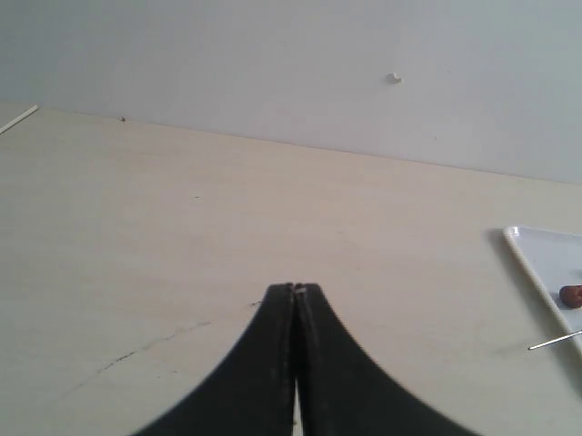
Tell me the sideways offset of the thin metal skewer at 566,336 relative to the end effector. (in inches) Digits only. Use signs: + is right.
9.6
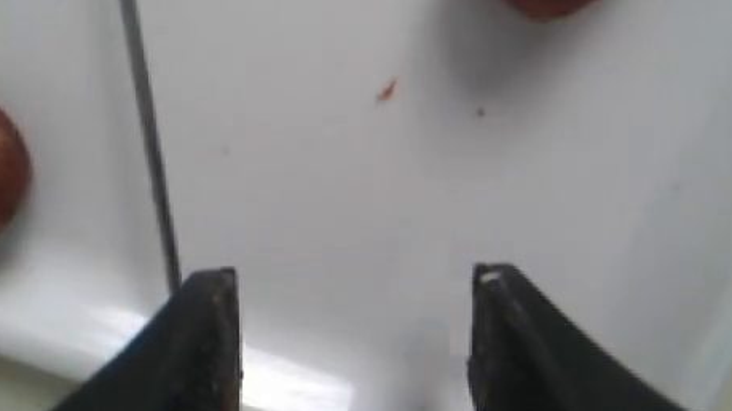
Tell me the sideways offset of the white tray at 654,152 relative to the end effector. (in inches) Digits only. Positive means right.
1.9
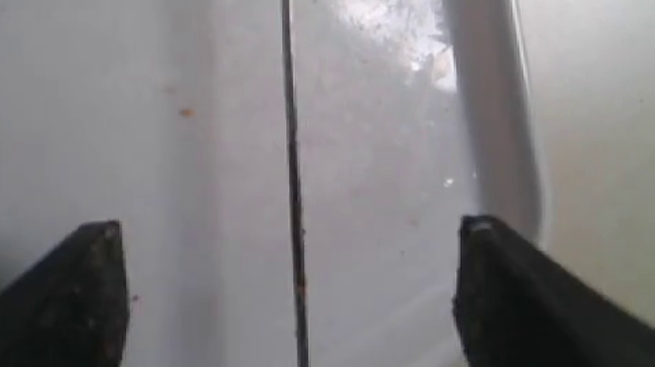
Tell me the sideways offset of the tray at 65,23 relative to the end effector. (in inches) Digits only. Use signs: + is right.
-1.7
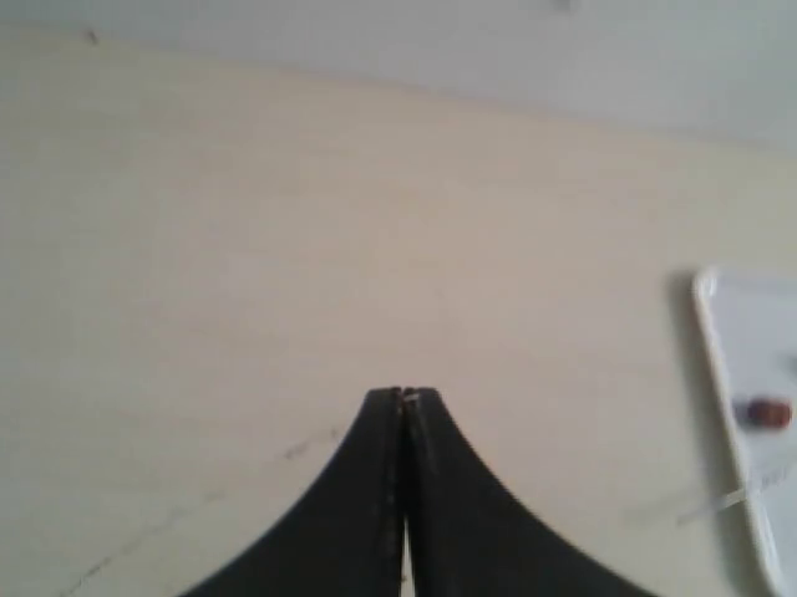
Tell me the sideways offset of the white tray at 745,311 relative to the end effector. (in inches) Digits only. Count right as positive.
10.3
